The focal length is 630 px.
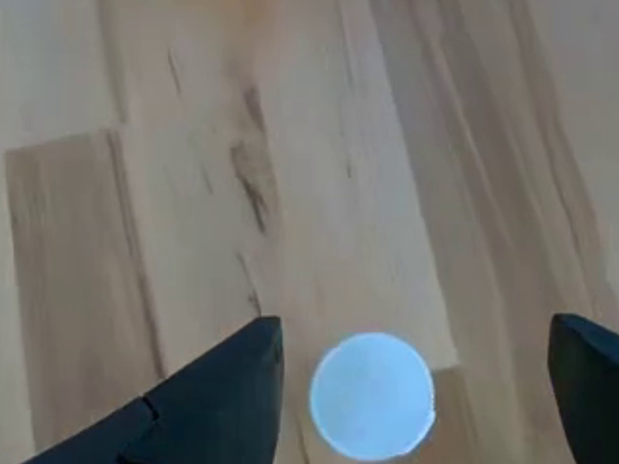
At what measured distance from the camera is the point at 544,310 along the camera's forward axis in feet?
0.621

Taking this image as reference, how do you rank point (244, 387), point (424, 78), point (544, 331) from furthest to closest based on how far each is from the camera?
point (424, 78) > point (544, 331) > point (244, 387)

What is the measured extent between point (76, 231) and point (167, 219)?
30mm

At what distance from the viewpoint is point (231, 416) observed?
0.076 metres

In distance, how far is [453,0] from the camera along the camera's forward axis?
215 mm

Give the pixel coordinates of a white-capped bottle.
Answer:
(370, 397)

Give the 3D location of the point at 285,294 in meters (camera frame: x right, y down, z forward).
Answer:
(-0.007, 0.020, 0.199)

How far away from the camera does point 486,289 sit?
19.3 cm

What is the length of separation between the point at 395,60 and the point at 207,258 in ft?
0.300

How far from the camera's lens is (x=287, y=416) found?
7.53 inches

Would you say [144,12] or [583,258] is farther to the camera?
[144,12]

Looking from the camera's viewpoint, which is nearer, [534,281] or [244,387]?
[244,387]

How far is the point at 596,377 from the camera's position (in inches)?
3.30

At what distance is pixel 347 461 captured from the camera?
0.187 meters

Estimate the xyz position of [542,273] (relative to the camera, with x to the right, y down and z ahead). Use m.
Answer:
(0.074, 0.013, 0.192)

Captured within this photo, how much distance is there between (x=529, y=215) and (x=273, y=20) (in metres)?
0.110

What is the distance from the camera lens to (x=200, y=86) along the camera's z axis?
218mm

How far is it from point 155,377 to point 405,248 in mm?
88
